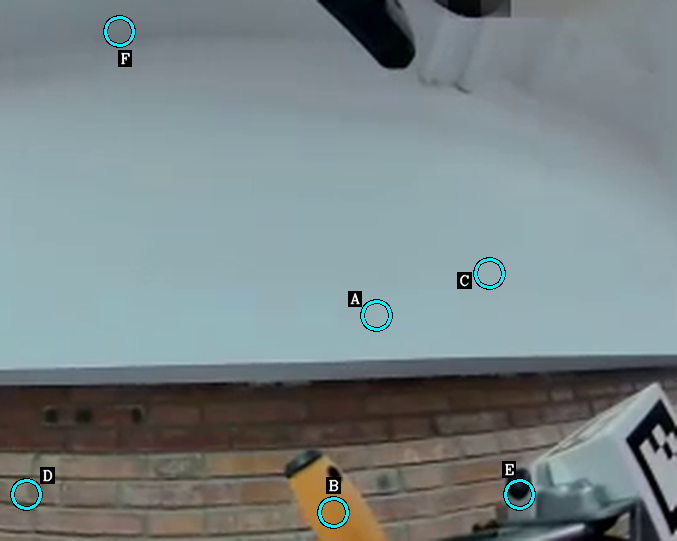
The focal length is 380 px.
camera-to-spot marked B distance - 15.0 cm.
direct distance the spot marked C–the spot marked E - 95.6 cm.
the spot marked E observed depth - 20.9 cm.
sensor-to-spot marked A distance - 88.2 cm.
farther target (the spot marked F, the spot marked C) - The spot marked F.
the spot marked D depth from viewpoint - 48.6 cm.
